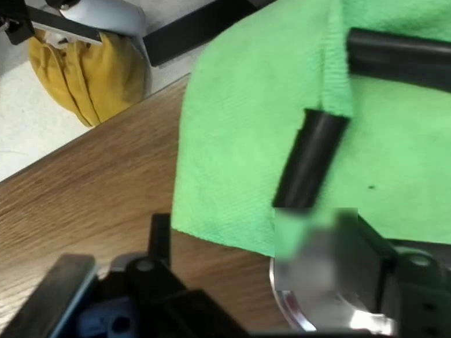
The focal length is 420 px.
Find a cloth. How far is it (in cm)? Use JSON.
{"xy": [89, 74], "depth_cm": 89.6}
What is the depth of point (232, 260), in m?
0.242
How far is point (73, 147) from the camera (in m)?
0.264
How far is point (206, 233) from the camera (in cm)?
22.2
